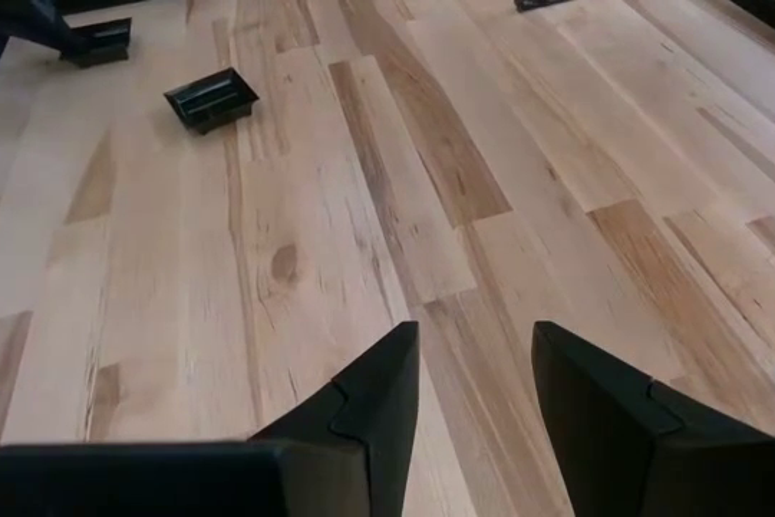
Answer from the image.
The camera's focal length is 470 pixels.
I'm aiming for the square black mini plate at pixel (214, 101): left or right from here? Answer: Left, that's it.
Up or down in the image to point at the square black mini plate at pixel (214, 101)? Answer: Up, in the image.
